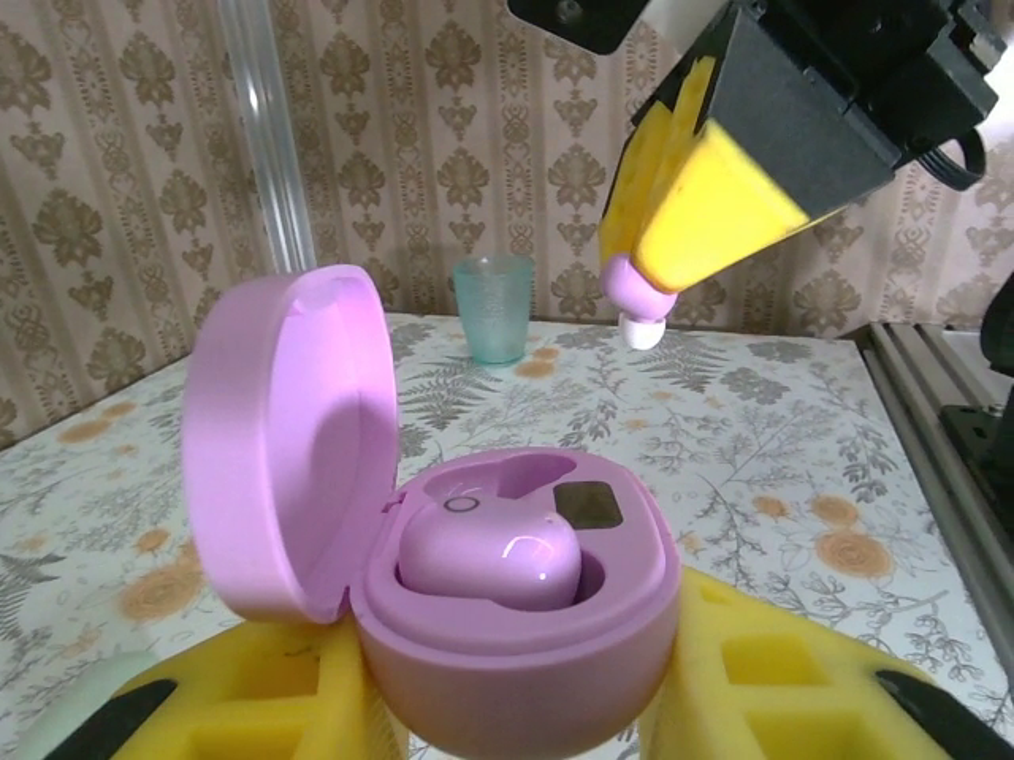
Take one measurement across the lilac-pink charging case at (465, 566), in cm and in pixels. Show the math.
True size: about 5.8 cm
Opposite edges: (191, 359), (647, 704)
Apparent size = sqrt((647 - 191)^2 + (704 - 359)^2) = 572 px
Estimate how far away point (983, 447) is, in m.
0.427
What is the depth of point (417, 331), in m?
0.727
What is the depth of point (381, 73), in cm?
72.8
